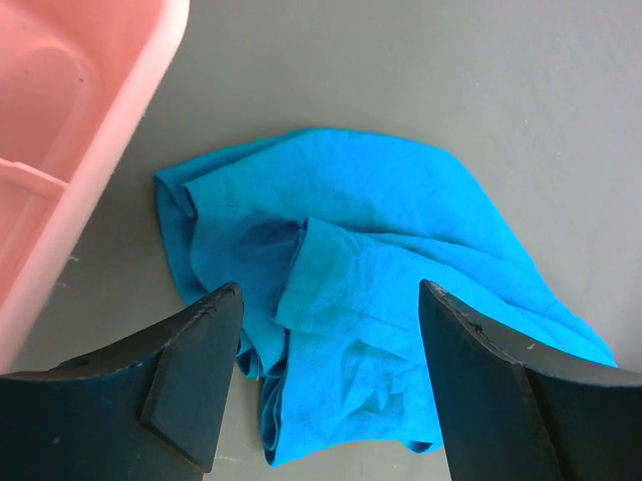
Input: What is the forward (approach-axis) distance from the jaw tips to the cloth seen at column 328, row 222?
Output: 51 mm
